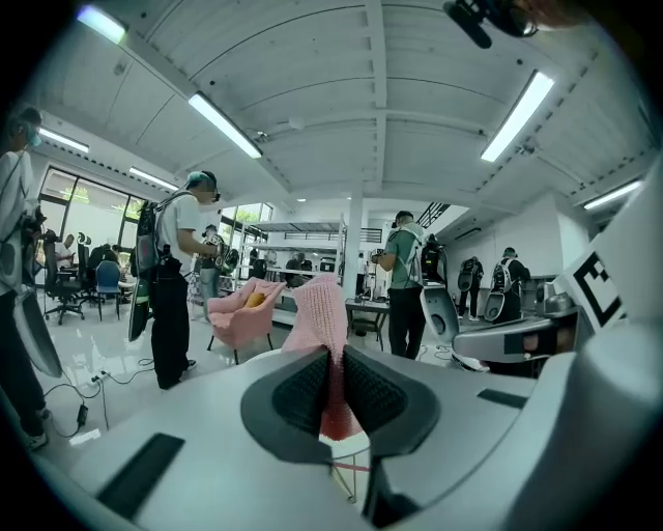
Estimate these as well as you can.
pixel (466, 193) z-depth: 2.28m.
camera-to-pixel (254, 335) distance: 1.38m.
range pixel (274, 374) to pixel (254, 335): 1.62m.
